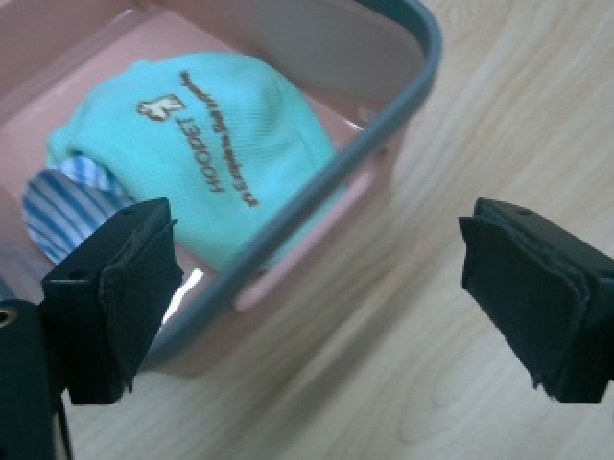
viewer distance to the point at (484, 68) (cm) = 27.1
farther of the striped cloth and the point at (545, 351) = striped cloth
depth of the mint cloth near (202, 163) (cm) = 21.0
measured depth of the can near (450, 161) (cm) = not in frame
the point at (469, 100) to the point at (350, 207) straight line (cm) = 11.6
